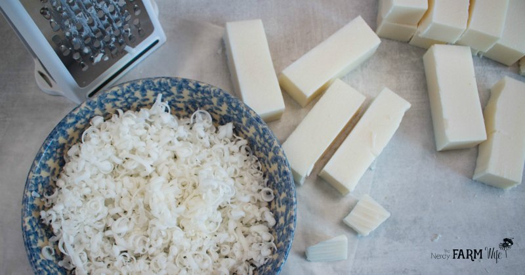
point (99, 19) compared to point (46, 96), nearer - point (99, 19)
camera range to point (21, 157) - 53 cm
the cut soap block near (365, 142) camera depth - 53 cm
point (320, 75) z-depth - 54 cm
